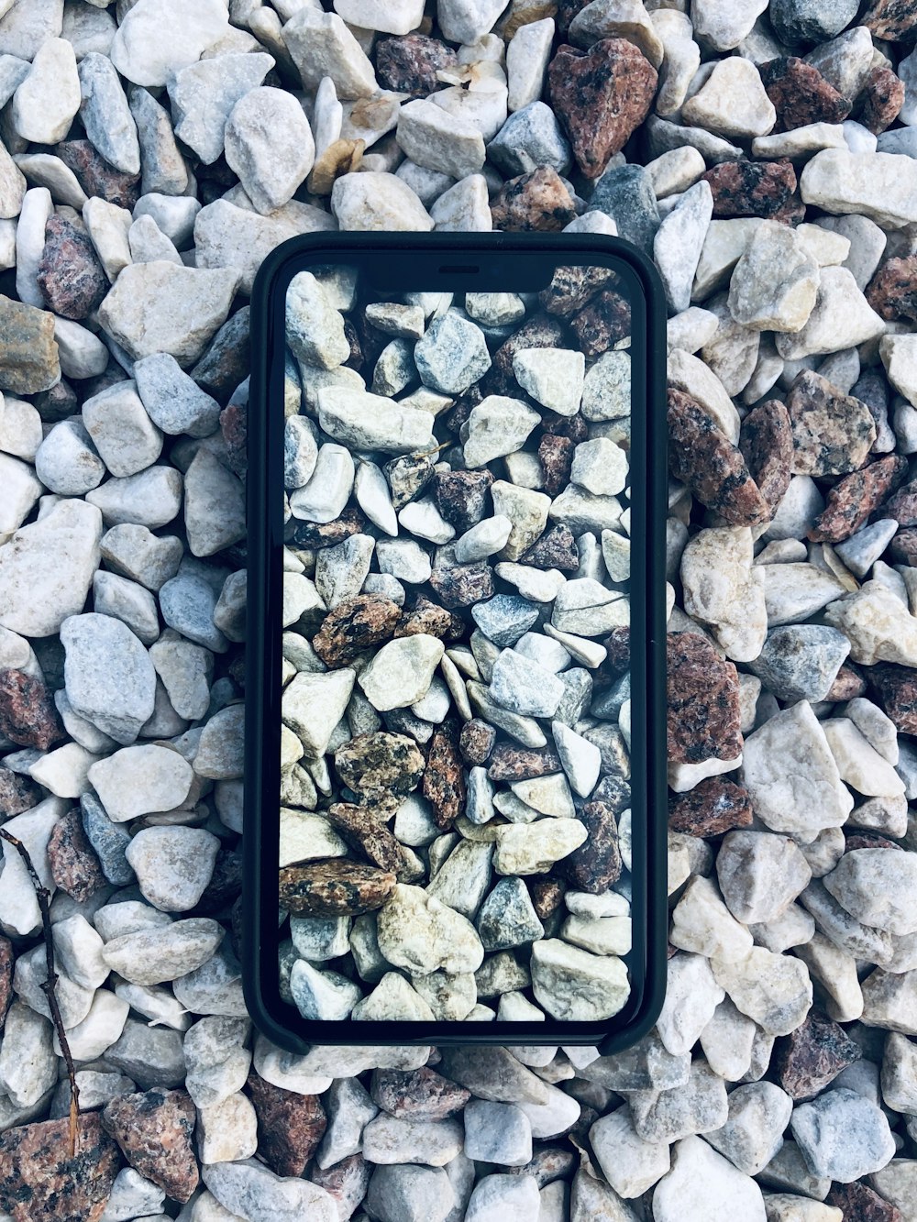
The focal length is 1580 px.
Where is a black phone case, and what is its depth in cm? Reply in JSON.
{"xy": [267, 623], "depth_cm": 29.1}
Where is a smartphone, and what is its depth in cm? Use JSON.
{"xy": [458, 642], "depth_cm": 29.2}
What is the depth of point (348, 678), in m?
0.290
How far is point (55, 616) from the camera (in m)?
0.304
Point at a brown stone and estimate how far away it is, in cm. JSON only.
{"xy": [601, 98], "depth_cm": 30.6}
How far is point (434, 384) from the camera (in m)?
0.293
